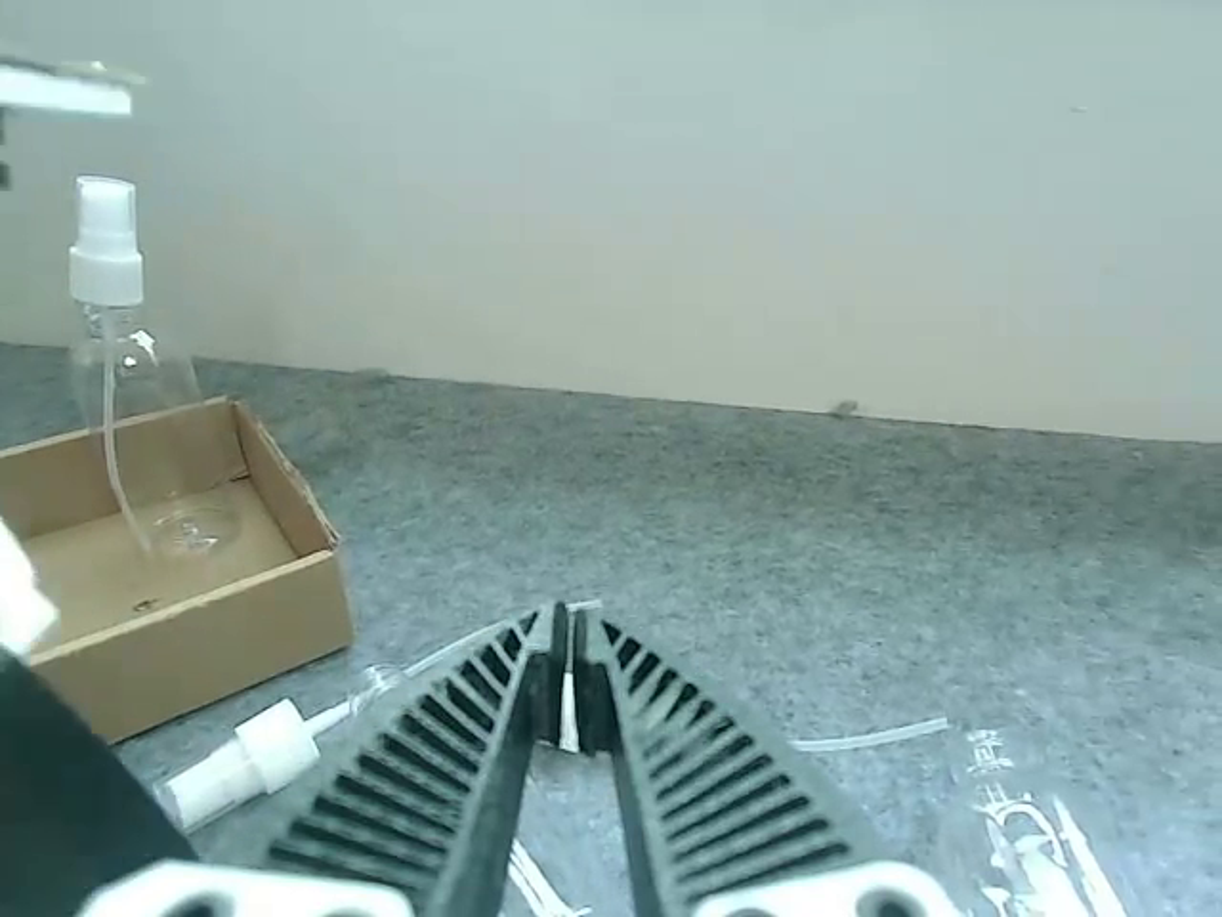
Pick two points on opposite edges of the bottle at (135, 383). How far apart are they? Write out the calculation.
Real size ~ 13.9 cm
Edge pixels: (78, 214), (193, 554)
Apparent size = sqrt((193 - 78)**2 + (554 - 214)**2) = 359 px
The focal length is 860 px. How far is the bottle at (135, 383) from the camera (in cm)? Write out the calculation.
Distance = focal length * real size / apparent size = 860 * 13.9 / 359 = 33.3 cm
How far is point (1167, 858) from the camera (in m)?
0.233
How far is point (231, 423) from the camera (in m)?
0.396
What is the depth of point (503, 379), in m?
0.498
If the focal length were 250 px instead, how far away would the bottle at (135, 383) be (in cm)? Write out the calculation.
Distance = focal length * real size / apparent size = 250 * 13.9 / 359 = 9.7 cm
